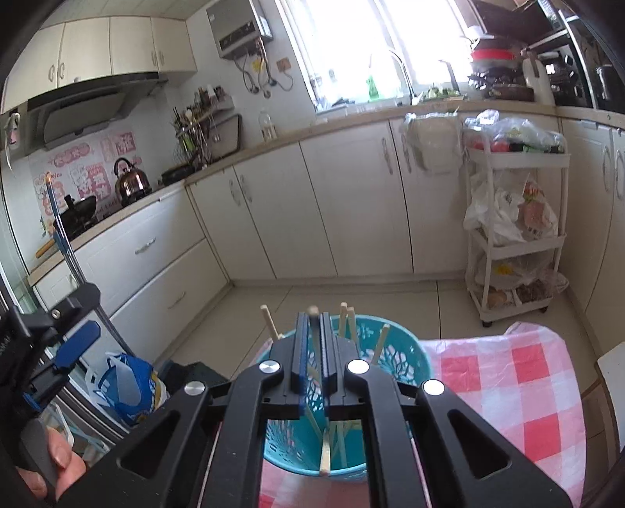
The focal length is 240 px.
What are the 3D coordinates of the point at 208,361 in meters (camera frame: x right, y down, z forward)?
(-0.510, 0.485, 1.009)

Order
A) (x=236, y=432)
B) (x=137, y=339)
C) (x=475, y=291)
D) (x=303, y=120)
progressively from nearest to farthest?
1. (x=236, y=432)
2. (x=475, y=291)
3. (x=137, y=339)
4. (x=303, y=120)

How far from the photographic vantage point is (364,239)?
3.453 feet

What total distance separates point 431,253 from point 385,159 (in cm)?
44.9

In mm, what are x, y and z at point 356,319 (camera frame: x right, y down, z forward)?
(35, 48, 194)

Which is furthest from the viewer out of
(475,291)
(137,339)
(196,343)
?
(196,343)

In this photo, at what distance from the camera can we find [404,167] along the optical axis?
2.677ft

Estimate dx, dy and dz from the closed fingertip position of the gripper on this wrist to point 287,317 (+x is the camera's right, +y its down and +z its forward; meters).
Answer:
(-0.134, 0.240, 1.028)

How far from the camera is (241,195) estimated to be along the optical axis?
1.14m

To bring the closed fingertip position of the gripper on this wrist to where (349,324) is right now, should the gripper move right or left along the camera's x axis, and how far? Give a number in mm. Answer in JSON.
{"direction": "right", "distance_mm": 27}

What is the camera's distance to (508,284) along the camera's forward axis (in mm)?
651

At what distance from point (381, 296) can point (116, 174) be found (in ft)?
5.45

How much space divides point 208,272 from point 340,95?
1.38 meters

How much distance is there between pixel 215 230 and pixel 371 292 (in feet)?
3.12

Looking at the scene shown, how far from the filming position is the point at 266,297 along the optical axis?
1.37 meters

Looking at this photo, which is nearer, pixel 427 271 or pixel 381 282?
pixel 427 271

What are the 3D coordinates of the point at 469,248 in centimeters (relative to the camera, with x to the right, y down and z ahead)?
(60.1, -5.0, 78.8)

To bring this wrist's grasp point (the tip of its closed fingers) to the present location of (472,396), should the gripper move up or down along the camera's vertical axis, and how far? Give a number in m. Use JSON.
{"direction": "down", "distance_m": 0.132}

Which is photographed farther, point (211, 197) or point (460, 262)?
point (211, 197)

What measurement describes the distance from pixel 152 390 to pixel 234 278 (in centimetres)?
103.6

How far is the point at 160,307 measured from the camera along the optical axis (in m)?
1.04

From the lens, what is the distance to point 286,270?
1316mm

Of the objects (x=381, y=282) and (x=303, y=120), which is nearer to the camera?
(x=381, y=282)

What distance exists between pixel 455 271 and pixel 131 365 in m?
1.31

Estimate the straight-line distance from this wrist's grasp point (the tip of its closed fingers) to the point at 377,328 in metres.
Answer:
0.08

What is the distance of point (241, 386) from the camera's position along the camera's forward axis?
0.07 meters

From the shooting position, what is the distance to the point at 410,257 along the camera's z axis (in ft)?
3.33
